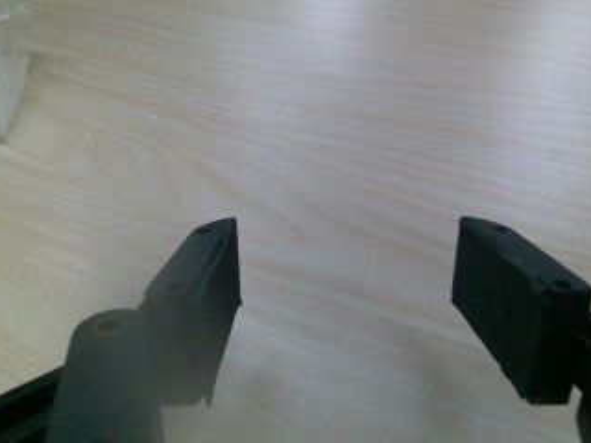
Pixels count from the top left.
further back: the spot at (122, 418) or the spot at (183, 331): the spot at (183, 331)
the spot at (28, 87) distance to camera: 23.7 centimeters
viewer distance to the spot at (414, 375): 11.6 centimeters
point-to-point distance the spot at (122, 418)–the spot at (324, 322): 8.7 centimeters
